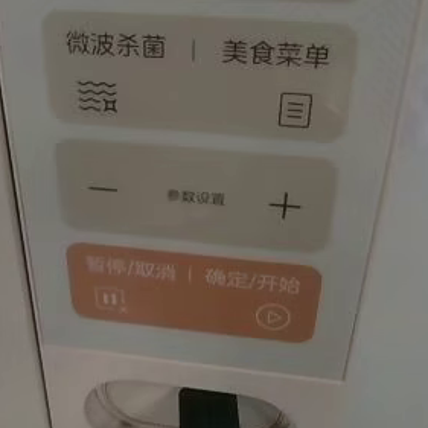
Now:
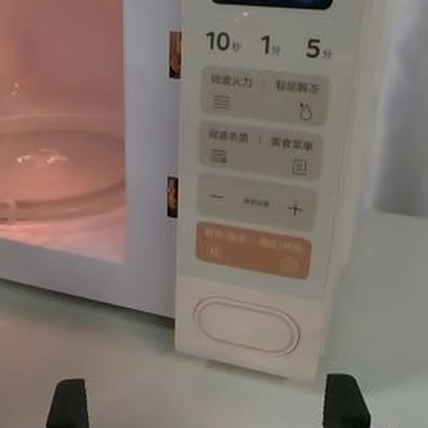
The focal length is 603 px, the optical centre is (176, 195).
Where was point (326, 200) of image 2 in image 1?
[359, 182]
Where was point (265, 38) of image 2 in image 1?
out of view
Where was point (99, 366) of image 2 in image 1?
out of view
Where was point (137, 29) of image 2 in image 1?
out of view
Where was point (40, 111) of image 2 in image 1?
out of view
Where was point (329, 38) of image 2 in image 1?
out of view
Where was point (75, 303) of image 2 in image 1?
out of view
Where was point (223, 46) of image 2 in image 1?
out of view
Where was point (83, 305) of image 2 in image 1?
out of view
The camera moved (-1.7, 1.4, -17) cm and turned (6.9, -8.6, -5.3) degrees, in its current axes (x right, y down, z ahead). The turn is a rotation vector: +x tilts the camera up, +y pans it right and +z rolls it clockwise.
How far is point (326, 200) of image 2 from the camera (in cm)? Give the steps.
Match in image 1: (359, 182)
Lens distortion: small
Without the rotation = (359, 182) rotated by (-6.9, 8.6, 5.3) degrees = (462, 279)
Disparity in x = 462 - 326 = 136 px
Pixels from centre = 462 - 176 = 286 px
Depth = (focal length * move right - pixels from centre * move ahead) / disparity = (603 * (-1.7) - 286 * (-17)) / 136 = (-1025.1 - (-4862)) / 136 = 3836.9 / 136 = 28.2 cm
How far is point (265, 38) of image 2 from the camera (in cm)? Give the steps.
Match in image 1: out of view, so can't triangulate
Depth ~ 26.4 cm
